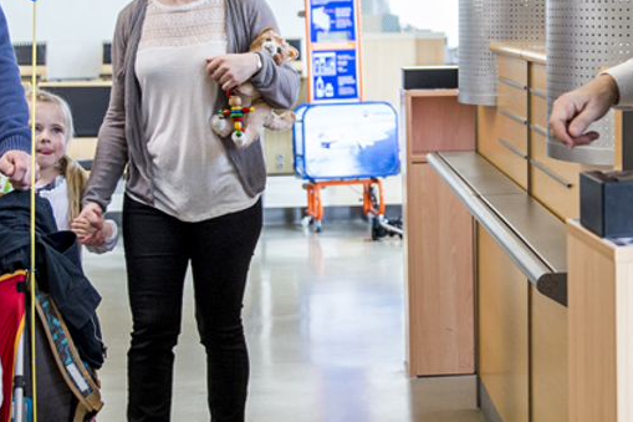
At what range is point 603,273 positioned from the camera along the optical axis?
1458mm

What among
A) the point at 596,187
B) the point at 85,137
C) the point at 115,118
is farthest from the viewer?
the point at 85,137

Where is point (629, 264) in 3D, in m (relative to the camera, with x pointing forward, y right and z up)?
(1.41, 0.34, -0.06)

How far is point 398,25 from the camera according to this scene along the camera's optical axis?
926 centimetres

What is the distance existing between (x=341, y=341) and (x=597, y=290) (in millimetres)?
3488

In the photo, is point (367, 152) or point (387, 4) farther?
point (387, 4)

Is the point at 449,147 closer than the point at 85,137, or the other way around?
the point at 449,147

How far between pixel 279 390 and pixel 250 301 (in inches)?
56.4

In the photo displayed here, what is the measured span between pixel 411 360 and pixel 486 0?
1.25 m

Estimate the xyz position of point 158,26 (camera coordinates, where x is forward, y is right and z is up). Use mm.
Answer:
(3049, -386, 450)

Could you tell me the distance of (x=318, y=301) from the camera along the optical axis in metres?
5.68

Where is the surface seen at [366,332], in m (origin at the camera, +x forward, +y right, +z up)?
(5.09, 0.20, -0.48)

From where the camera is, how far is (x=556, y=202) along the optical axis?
3.07 meters

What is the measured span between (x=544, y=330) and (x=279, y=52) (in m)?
0.89

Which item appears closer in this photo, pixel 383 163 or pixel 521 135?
pixel 521 135

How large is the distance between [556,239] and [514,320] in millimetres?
909

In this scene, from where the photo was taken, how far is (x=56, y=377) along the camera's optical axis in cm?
253

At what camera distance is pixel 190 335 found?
5093 millimetres

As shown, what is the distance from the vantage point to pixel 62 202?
3.16 metres

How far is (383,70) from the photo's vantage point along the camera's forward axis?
8.75 meters

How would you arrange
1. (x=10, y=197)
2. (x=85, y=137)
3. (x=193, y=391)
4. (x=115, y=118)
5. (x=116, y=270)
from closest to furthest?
(x=10, y=197), (x=115, y=118), (x=193, y=391), (x=116, y=270), (x=85, y=137)

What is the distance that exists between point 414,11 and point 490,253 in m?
5.75

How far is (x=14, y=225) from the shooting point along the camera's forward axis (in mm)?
2545
